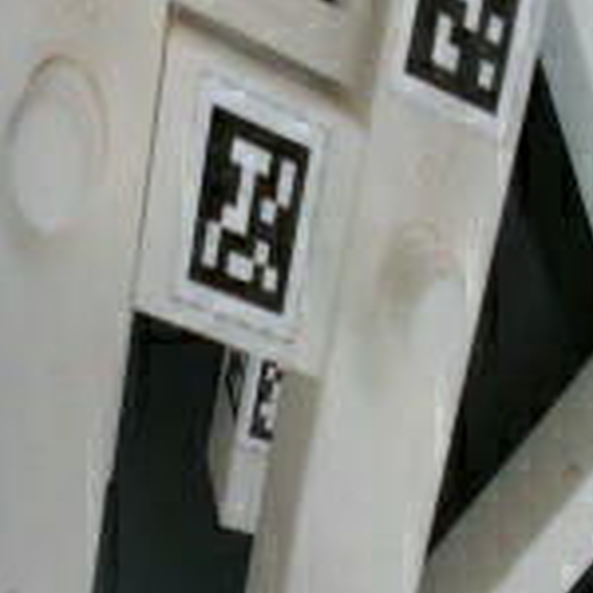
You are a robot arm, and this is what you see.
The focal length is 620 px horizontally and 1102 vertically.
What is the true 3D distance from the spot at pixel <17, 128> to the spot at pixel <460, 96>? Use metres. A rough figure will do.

0.08 m.

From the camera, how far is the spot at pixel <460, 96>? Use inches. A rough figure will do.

5 in.

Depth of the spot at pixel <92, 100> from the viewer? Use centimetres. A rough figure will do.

10 cm.

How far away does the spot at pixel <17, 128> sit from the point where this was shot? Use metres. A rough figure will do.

0.10 m.

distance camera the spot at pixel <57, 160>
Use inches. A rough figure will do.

4 in.

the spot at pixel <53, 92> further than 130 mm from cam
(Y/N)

N.

